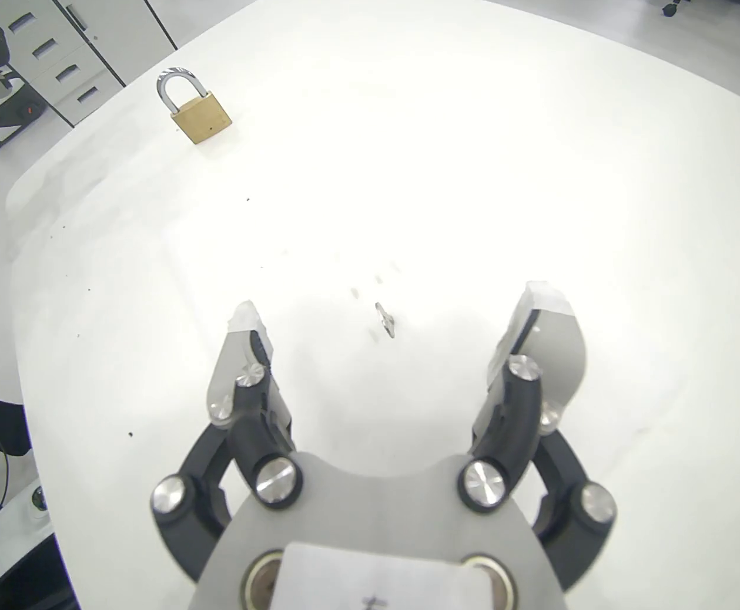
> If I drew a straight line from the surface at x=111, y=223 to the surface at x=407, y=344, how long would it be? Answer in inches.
roughly 12.1in
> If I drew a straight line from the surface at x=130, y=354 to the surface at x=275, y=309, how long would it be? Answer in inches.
roughly 4.6in
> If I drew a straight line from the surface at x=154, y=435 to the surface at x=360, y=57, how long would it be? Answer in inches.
roughly 14.4in
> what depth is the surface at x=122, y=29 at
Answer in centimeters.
The depth is 132.9cm.
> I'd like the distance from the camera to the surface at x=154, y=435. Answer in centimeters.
I'd estimate 16.6cm.
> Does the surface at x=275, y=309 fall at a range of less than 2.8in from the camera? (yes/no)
no
